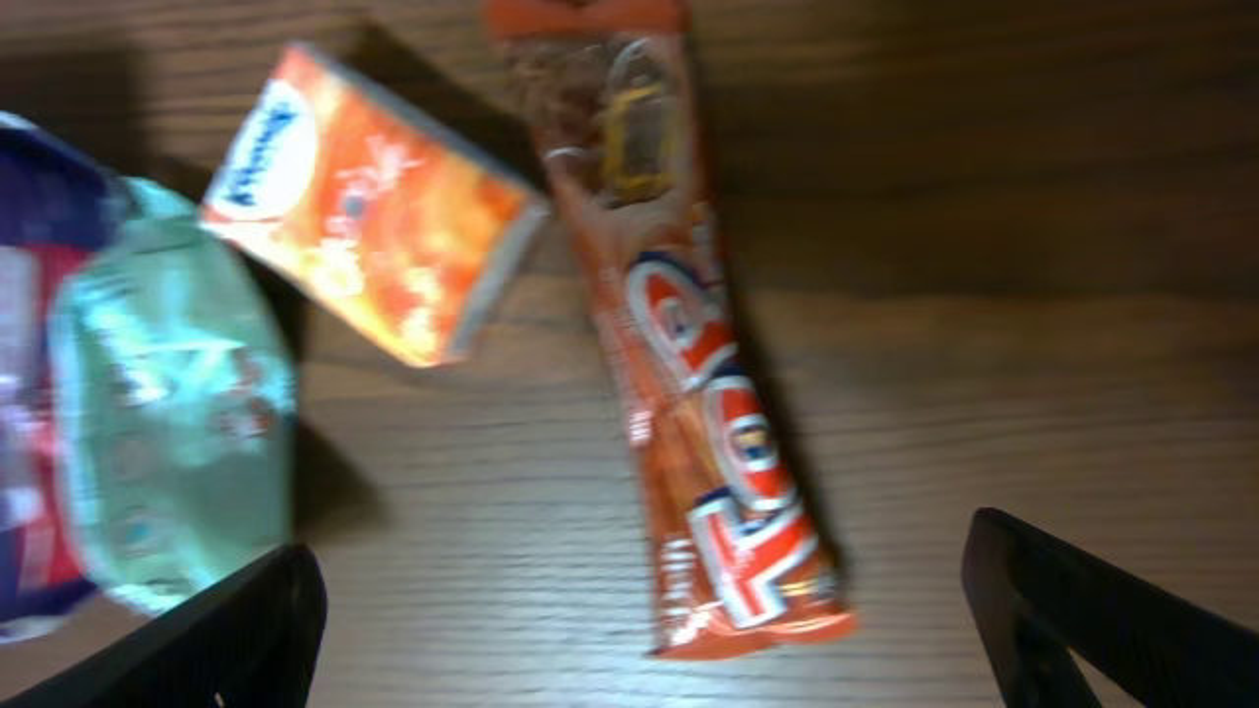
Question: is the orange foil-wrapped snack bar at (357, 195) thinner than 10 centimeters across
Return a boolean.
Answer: true

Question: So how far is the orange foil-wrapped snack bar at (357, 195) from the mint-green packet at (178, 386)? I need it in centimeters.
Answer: 6.6 centimeters

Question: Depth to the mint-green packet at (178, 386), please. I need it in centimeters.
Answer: 15.8 centimeters

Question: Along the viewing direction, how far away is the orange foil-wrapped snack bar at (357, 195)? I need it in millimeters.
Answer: 154 millimeters

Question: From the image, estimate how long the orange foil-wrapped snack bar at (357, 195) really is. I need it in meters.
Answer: 0.076 meters

